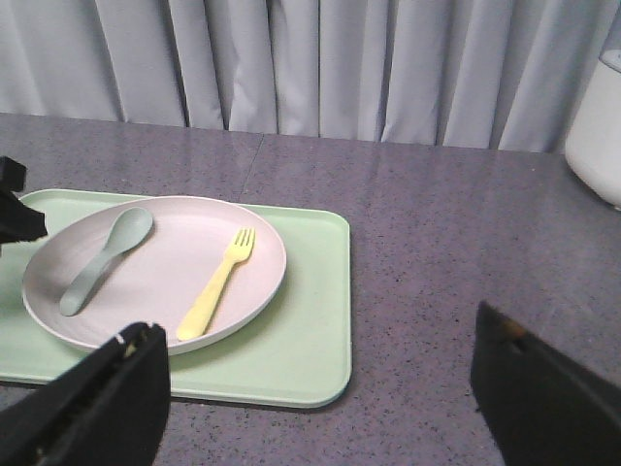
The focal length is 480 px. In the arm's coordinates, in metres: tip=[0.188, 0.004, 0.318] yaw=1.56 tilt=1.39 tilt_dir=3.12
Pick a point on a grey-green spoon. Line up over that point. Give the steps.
Grey-green spoon: at (132, 225)
Spot straight below the gripper: below the picture
Gap right in the picture ≈ -0.191 m
Gap up in the picture ≈ 0.354 m
Picture right, in the arm's axes = (cos(yaw), sin(yaw)) = (cos(1.56), sin(1.56)) = (0.011, 1.000)
Picture up, in the arm's axes = (-sin(yaw), cos(yaw)) = (-1.000, 0.011)
Move = gap right × picture right + gap up × picture up = -0.191 × (0.011, 1.000) + 0.354 × (-1.000, 0.011) = (-0.356, -0.187) m
Goal = tip + move = (0.188, 0.004) + (-0.356, -0.187) = (-0.168, -0.183) m
Distance to move = √((-0.356)² + (-0.187)²) = 0.402 m
Lined up before the move (within 0.02 m)? 0.402 ≥ 0.02, so no
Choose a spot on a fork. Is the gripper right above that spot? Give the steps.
Fork: at (195, 322)
Spot straight below the gripper: below the picture
Gap right in the picture ≈ -0.097 m
Gap up in the picture ≈ 0.219 m
Picture right, in the arm's axes = (cos(yaw), sin(yaw)) = (cos(1.56), sin(1.56)) = (0.011, 1.000)
Picture up, in the arm's axes = (-sin(yaw), cos(yaw)) = (-1.000, 0.011)
Move = gap right × picture right + gap up × picture up = -0.097 × (0.011, 1.000) + 0.219 × (-1.000, 0.011) = (-0.220, -0.095) m
Goal = tip + move = (0.188, 0.004) + (-0.220, -0.095) = (-0.032, -0.091) m
Distance to move = √((-0.220)² + (-0.095)²) = 0.240 m
Lined up (within 0.02 m)? 0.240 ≥ 0.02, so no
